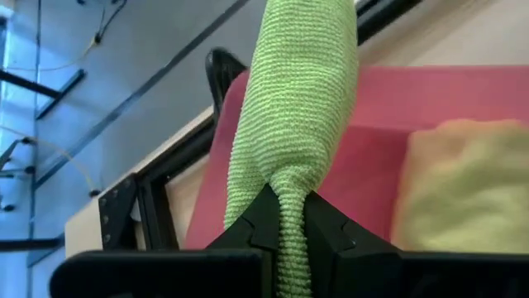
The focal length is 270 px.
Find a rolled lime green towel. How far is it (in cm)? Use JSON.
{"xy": [298, 108], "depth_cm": 9.6}
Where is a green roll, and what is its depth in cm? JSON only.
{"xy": [291, 219], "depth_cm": 8.2}
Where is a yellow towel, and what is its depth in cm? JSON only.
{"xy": [463, 190], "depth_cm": 13.0}
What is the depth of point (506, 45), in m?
0.163
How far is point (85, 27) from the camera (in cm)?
236.6
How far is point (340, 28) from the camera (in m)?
0.106
